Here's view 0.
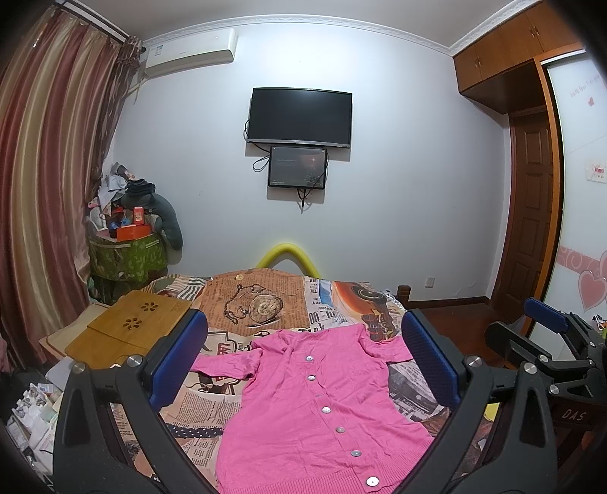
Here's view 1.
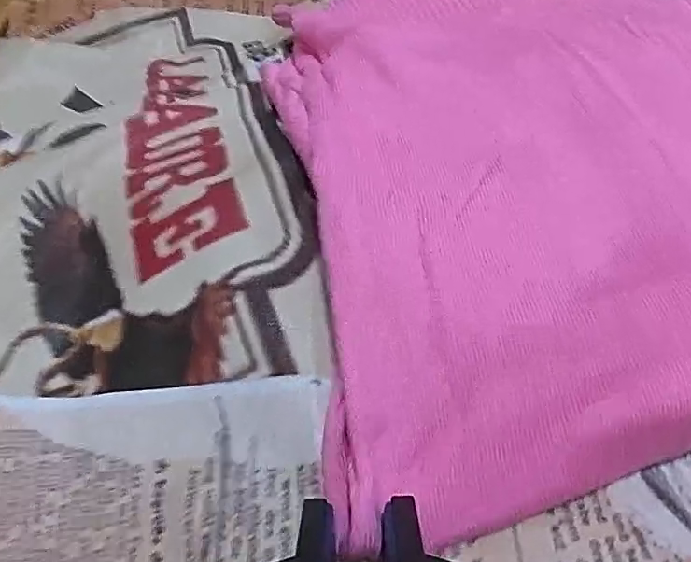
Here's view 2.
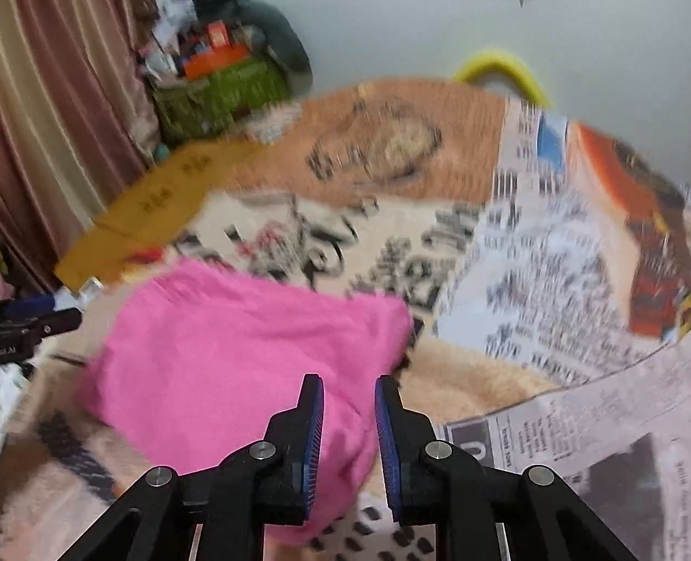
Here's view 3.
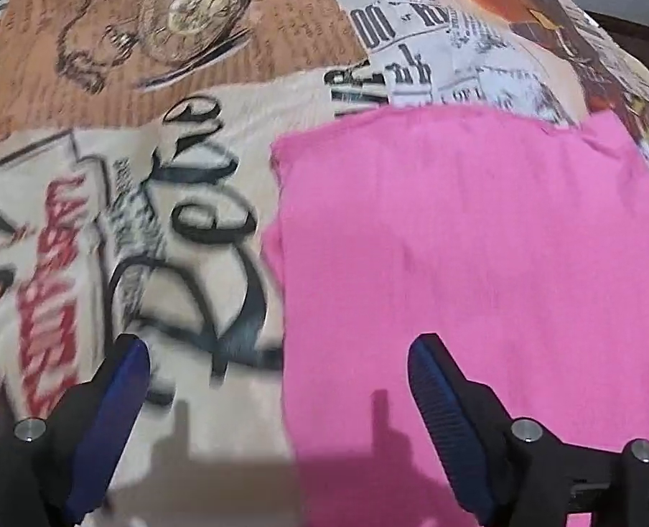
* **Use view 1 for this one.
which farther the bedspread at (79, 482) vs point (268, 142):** Point (268, 142).
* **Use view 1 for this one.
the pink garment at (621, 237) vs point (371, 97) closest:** The pink garment at (621, 237).
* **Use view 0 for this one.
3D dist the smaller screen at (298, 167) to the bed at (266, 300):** 1.01 m.
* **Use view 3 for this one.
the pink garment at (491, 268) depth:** 0.20 m.
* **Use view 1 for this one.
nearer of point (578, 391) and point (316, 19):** Point (578, 391).
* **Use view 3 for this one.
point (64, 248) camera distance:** 0.26 m.
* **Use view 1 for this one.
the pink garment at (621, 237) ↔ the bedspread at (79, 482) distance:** 0.16 m.
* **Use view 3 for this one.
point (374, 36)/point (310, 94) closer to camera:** Point (310, 94).
